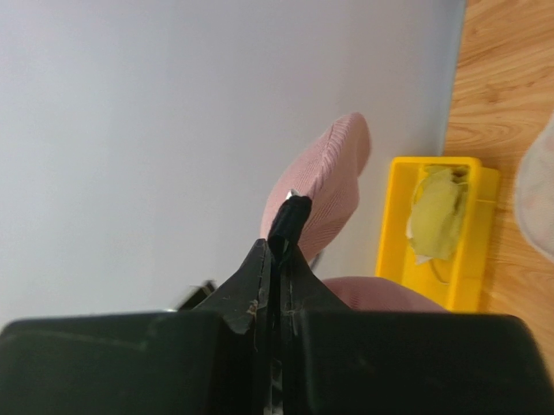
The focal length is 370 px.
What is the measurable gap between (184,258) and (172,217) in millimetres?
86

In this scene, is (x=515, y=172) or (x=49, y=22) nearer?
(x=515, y=172)

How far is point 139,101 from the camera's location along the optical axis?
659 mm

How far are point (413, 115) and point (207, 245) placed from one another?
19.56 inches

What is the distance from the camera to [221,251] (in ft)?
2.42

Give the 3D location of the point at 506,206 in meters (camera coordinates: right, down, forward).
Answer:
(0.348, -0.002, 0.555)

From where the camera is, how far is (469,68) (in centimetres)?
66.0

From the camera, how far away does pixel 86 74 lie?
0.63 meters

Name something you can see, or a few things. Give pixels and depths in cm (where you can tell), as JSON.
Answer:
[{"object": "black band", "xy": [290, 221]}, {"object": "yellow garment", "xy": [435, 212], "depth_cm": 58.4}]

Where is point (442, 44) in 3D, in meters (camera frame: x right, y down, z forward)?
(0.334, -0.330, 0.742)

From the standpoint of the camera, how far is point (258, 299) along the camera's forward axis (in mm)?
88

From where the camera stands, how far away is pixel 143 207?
69.5 cm

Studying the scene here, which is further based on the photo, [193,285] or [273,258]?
[193,285]

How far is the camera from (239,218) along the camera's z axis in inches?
28.83

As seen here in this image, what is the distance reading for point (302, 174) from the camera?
16.0 cm

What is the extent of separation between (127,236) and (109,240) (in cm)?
3.3
